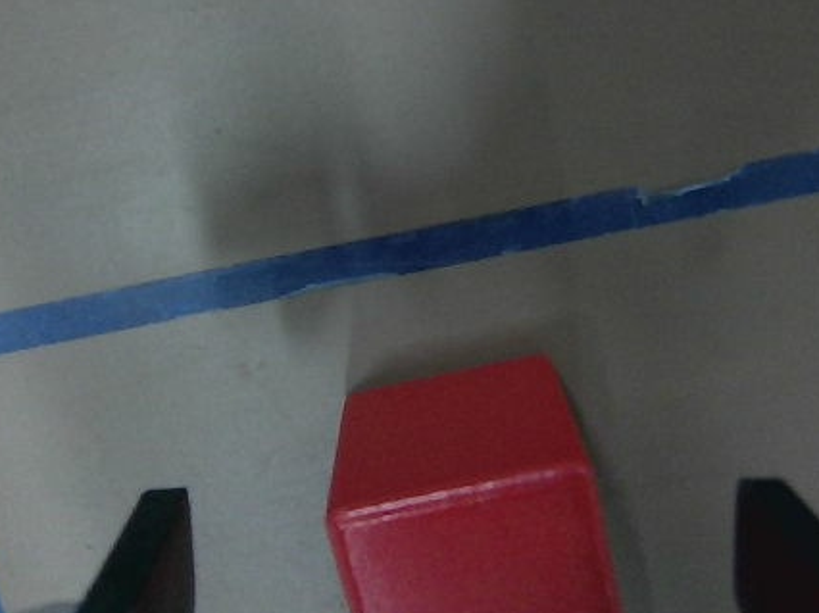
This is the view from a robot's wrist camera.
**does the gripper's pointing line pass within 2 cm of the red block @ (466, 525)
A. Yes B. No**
A.

